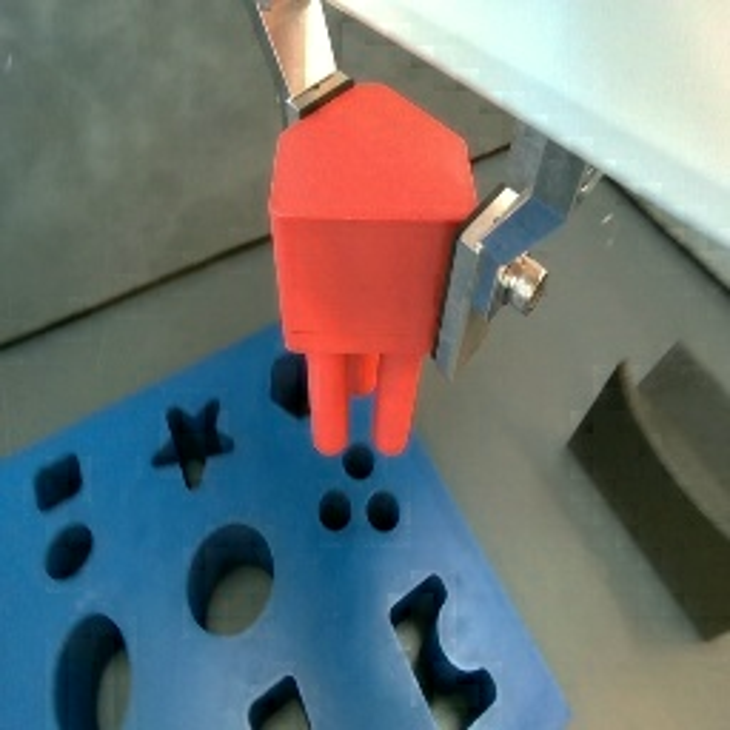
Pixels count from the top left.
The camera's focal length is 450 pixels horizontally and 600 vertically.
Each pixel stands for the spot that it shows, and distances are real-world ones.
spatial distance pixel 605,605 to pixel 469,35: 29.0 cm
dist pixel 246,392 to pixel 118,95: 22.2 cm
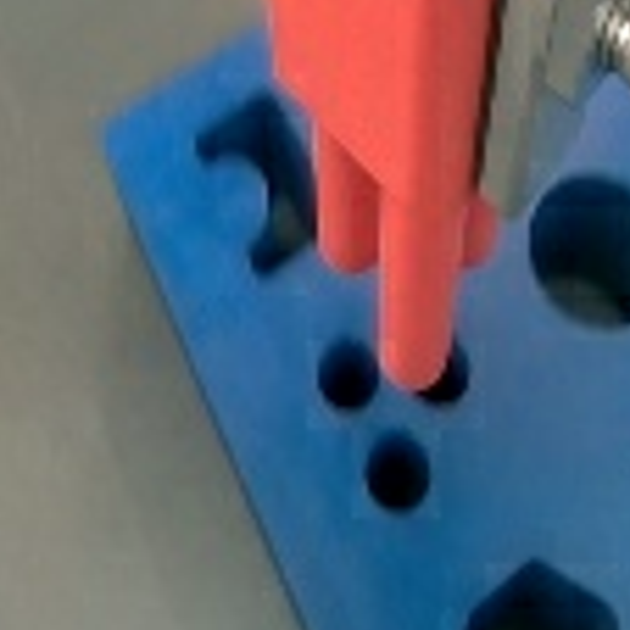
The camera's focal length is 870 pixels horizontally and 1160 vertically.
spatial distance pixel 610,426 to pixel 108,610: 16.4 cm
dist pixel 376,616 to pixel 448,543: 2.4 cm
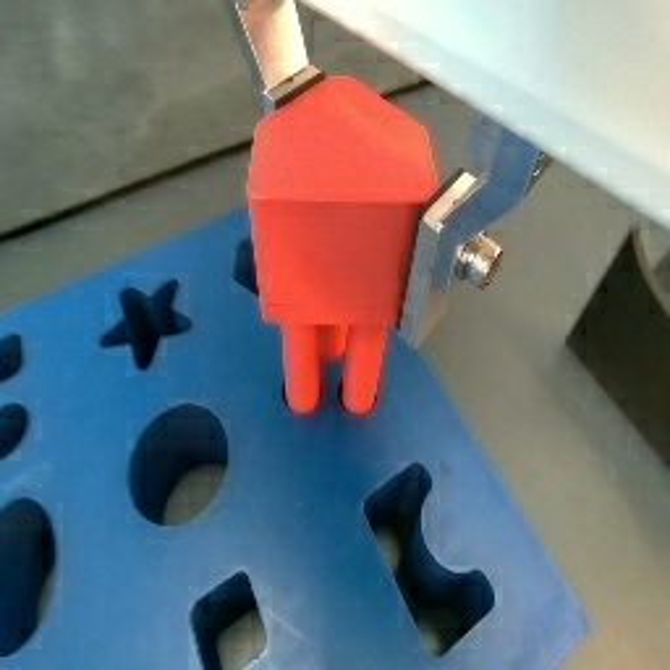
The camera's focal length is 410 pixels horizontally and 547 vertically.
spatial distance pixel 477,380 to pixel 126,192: 29.6 cm
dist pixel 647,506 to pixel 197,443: 24.7 cm
